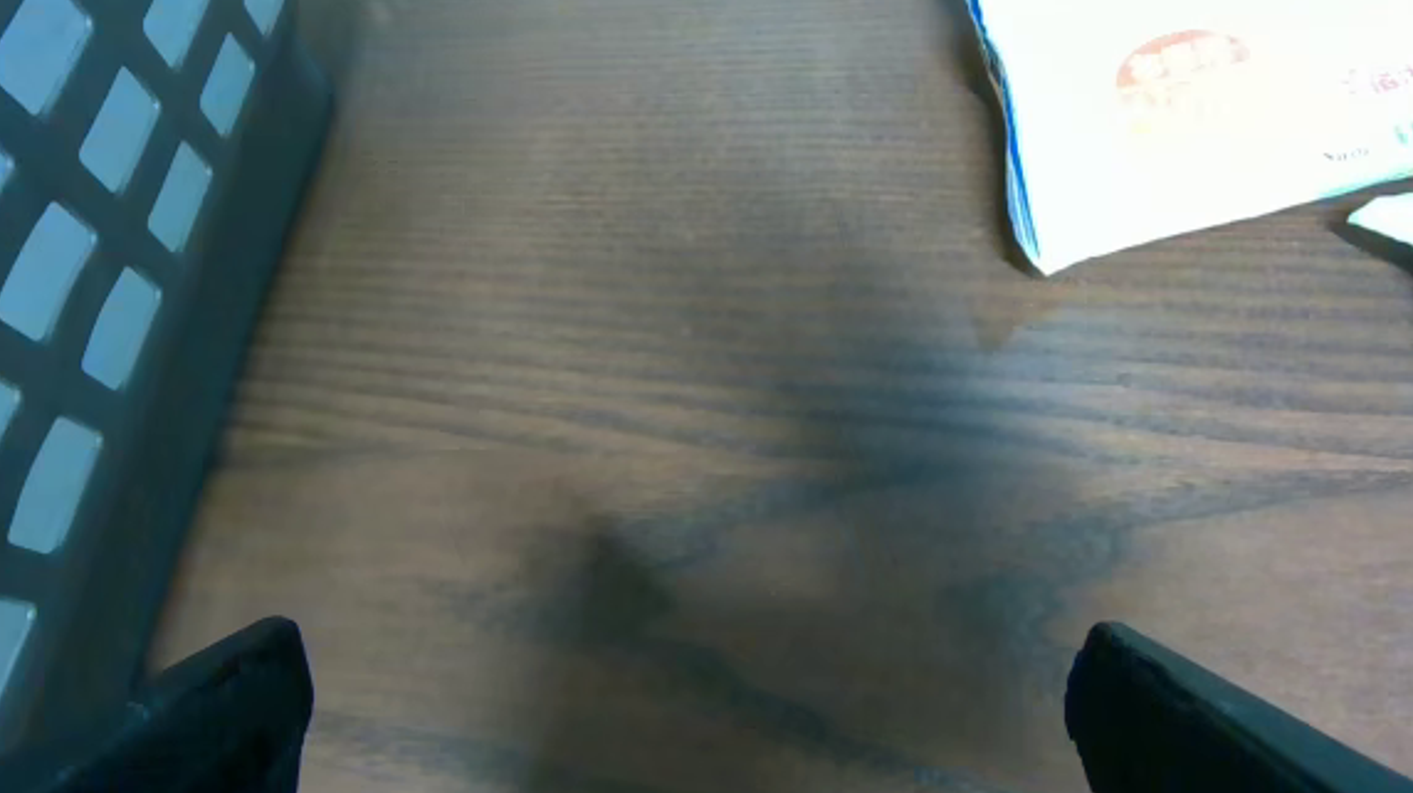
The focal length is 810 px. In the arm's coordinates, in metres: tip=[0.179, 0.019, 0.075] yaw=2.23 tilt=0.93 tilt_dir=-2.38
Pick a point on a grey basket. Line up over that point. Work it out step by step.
Grey basket: pixel (109, 95)
Spot straight below the gripper: (730, 719)
Offset right in the picture ≈ -0.117 m
Offset up in the picture ≈ 0.111 m
Picture right, in the arm's axes = (cos(yaw), sin(yaw)) = (cos(2.23), sin(2.23)) = (-0.612, 0.790)
Picture up, in the arm's axes = (-sin(yaw), cos(yaw)) = (-0.790, -0.612)
Move = offset right × picture right + offset up × picture up = -0.117 × (-0.612, 0.790) + 0.111 × (-0.790, -0.612) = (-0.016, -0.160) m
Goal = tip + move = (0.179, 0.019) + (-0.016, -0.160) = (0.163, -0.141) m
Length of the move = √((-0.016)² + (-0.160)²) = 0.161 m
Lined up before the move (within 0.02 m)? 0.161 ≥ 0.02, so no
